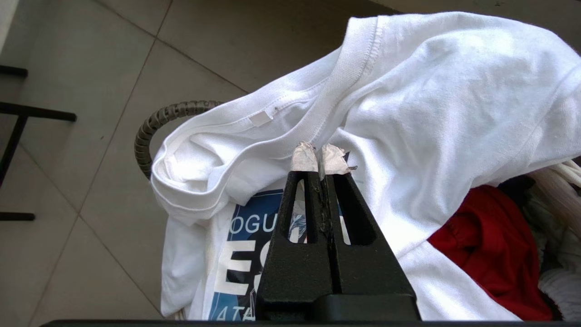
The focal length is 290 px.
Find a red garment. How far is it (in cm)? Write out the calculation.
Location: (489, 245)
Opposite edges: (482, 288), (531, 232)
Apparent size = √((531 - 482)² + (288 - 232)²) = 74 px
Real size ≈ 4.9 cm
Distance = focal length × real size / apparent size = 290 × 4.9 / 74 = 19.2 cm
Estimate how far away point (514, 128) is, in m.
0.149
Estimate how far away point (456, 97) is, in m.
0.162
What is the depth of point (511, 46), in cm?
15.9
